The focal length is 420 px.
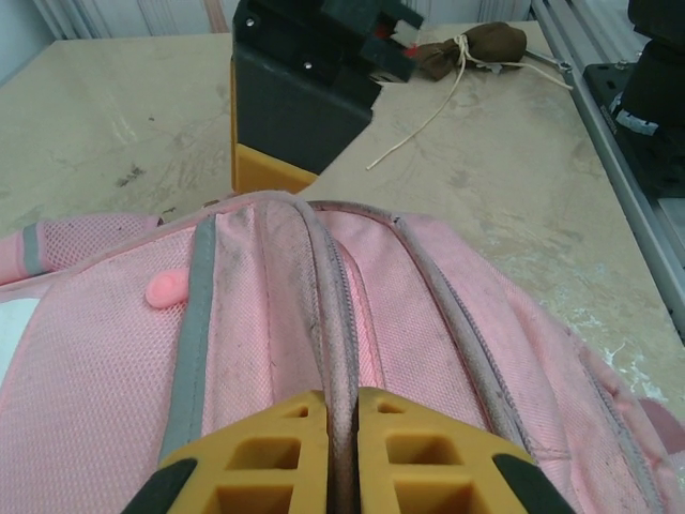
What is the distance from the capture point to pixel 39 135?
0.465 meters

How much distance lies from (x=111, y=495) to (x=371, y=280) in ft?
0.306

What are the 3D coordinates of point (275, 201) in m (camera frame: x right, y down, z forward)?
(-0.022, -0.018, 0.147)

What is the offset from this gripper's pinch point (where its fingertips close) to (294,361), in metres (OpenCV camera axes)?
(-0.012, -0.005, 0.019)

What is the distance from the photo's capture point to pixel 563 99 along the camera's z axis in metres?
0.425

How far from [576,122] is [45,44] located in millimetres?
822

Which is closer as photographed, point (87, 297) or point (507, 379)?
point (507, 379)

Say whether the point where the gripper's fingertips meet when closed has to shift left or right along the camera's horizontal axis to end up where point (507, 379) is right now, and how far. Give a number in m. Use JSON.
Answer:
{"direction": "right", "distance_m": 0.047}

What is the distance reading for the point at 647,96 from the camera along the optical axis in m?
0.345

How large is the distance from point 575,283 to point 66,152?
1.623 ft

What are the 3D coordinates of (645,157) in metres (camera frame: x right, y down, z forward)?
(0.257, -0.080, 0.344)

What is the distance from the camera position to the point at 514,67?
470mm

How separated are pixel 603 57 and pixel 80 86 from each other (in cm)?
63.5

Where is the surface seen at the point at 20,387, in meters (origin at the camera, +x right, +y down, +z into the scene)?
(-0.103, 0.043, 0.134)

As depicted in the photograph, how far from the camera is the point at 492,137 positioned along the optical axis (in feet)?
1.291

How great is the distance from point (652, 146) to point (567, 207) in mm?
104

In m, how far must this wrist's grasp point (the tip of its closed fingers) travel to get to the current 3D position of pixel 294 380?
0.021

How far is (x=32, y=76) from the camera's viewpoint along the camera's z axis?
564mm

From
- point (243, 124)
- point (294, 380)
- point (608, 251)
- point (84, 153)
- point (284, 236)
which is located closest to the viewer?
point (294, 380)

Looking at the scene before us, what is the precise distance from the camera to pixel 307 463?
0.063 m

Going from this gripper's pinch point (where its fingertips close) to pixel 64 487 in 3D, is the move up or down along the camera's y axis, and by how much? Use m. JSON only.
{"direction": "down", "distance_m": 0.030}

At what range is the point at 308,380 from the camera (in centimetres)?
10.7

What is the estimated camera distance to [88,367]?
0.131 metres

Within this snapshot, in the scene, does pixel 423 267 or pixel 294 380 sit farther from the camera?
pixel 423 267

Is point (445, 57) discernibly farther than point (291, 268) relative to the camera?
Yes

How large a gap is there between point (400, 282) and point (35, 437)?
119 mm

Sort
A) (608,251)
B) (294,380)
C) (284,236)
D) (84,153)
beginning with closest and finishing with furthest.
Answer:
1. (294,380)
2. (284,236)
3. (608,251)
4. (84,153)
